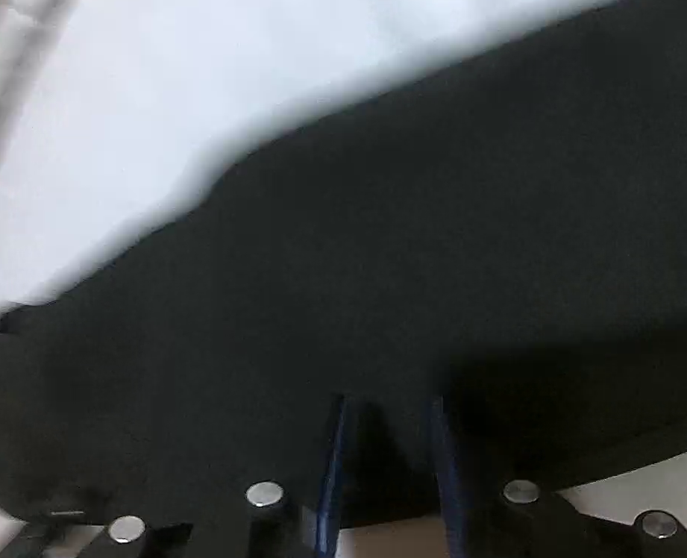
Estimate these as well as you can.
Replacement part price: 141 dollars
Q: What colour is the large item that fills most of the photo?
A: Black or very dark grey
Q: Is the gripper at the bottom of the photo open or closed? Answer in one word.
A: Open
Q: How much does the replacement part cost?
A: 141 dollars
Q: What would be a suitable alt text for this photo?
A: A gripper's fingers in front of a large, dark, blurry item with a white area behind it.
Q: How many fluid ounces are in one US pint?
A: 16 fluid ounces
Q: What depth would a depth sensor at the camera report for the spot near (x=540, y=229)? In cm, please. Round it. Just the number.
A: 13
